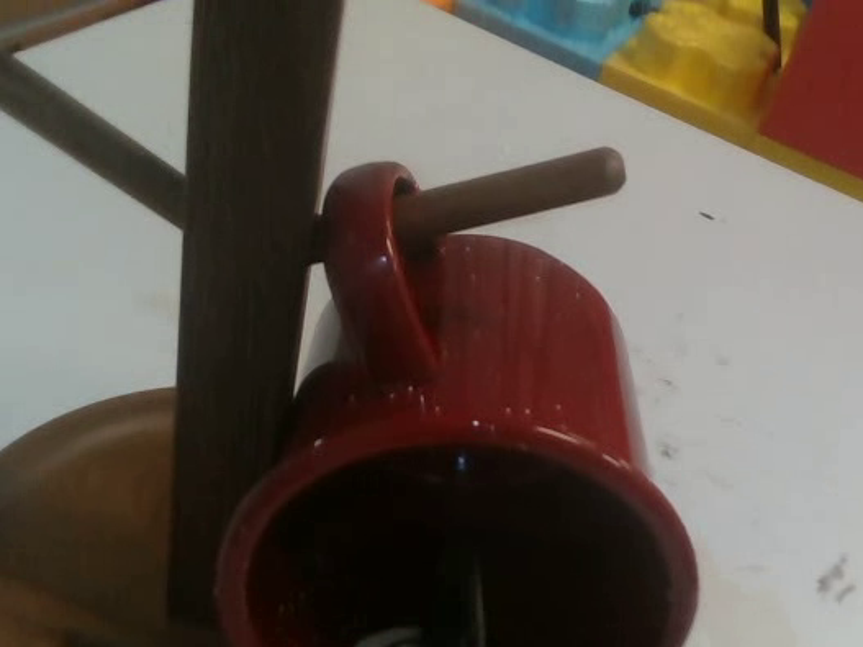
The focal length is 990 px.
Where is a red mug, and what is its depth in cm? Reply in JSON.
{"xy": [470, 420], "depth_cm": 18.4}
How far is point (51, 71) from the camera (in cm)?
47.0
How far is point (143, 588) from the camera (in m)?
0.272
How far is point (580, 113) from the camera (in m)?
0.588
